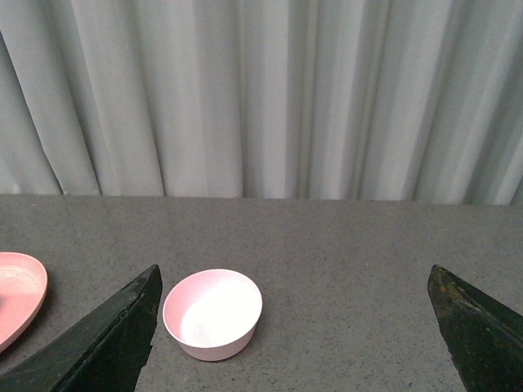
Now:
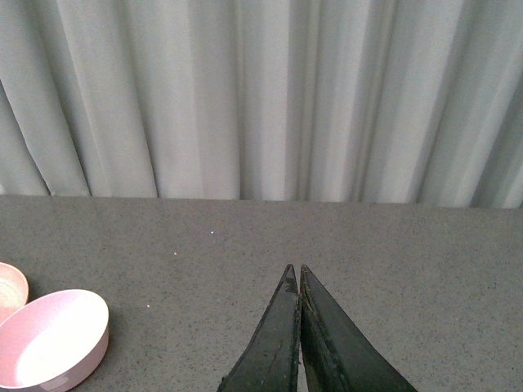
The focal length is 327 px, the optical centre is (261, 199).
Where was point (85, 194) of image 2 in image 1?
[96, 193]
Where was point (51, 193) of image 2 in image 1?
[64, 193]
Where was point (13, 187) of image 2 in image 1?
[28, 186]
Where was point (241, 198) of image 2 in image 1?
[244, 196]
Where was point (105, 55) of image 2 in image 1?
[117, 61]
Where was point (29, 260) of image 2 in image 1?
[45, 252]
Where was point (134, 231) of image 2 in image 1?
[143, 226]
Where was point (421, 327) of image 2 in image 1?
[412, 312]
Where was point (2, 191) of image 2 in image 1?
[18, 190]
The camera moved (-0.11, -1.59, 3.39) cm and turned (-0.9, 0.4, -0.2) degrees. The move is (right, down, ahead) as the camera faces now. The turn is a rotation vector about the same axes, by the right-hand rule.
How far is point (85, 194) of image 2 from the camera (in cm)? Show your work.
In image 1: (96, 193)
Lens distortion: small
With the camera's turn undone = (96, 193) rotated by (0.9, -0.4, 0.2) degrees = (93, 187)
Disparity in x = 93 - 85 = 8 px, too small to triangulate
Depth ≈ 69.4 cm
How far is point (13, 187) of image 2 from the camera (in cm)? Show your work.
In image 1: (28, 186)
Lens distortion: small
With the camera's turn undone = (28, 186) rotated by (0.9, -0.4, 0.2) degrees = (24, 180)
Disparity in x = 24 - 13 = 11 px
Pixels from centre = 24 - 261 = -237 px
Depth = (focal length × move right - pixels from centre × move ahead) / disparity = (327 × (-0.11) - (-237) × 3.39) / 11 = (-35.97 - (-803.43)) / 11 = 767.46 / 11 = 69.8 cm
